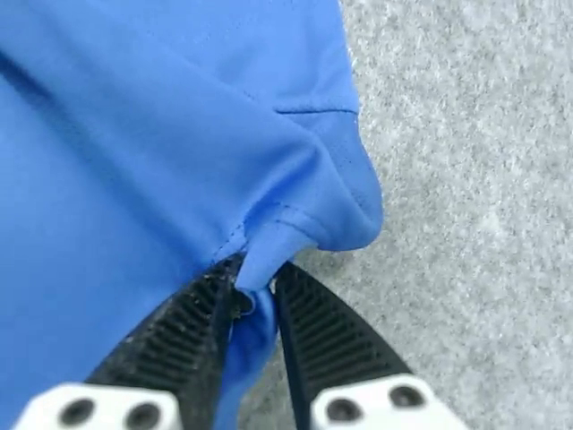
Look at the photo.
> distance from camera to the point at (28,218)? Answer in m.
0.116 metres
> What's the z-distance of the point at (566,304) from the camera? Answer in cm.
19.0 centimetres
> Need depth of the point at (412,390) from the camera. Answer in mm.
78 millimetres
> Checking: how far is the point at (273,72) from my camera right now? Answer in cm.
12.8 centimetres
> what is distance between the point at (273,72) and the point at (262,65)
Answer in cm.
0.4 centimetres
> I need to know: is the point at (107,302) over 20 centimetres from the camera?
nope
